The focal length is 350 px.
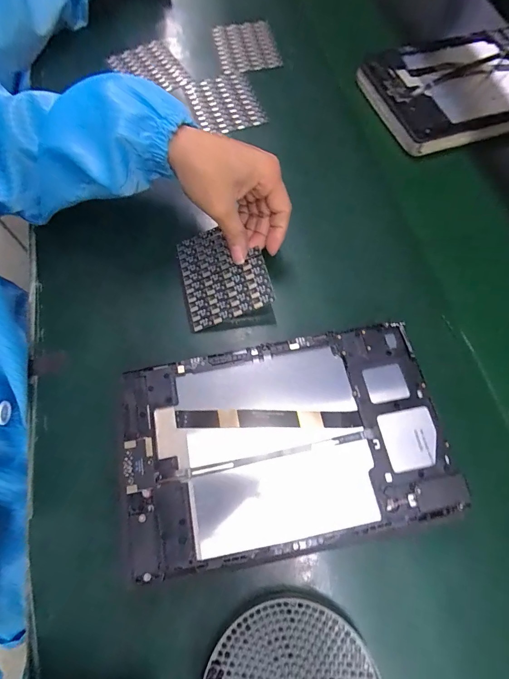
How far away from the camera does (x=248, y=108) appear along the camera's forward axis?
1.440ft

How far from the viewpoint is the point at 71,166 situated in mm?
300

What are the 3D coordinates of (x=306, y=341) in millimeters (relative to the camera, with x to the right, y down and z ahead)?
(44, 2, 297)

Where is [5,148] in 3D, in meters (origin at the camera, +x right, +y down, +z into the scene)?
(-0.210, -0.161, 0.299)

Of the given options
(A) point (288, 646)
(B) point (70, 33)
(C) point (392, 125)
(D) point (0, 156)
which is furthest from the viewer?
(B) point (70, 33)

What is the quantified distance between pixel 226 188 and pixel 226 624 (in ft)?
1.047

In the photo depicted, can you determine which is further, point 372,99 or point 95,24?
point 95,24

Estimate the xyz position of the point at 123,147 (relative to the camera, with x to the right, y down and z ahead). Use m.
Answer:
(-0.101, -0.147, 0.272)

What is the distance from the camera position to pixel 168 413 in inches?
11.04

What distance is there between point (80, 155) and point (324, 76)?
0.383m

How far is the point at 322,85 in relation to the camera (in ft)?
1.646

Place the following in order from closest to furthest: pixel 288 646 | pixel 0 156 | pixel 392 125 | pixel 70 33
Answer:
pixel 288 646
pixel 0 156
pixel 392 125
pixel 70 33

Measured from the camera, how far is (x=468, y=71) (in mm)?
451

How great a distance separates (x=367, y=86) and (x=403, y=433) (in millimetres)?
430

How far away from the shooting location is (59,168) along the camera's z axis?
302 millimetres

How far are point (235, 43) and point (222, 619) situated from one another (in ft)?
2.167

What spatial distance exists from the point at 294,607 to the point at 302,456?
101 millimetres

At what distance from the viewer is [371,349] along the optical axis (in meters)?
0.294

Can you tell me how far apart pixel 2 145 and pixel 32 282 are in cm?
12.0

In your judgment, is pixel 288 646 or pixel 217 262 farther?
pixel 217 262

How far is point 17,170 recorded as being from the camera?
31.0cm

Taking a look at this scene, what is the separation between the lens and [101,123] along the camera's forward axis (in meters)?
0.267
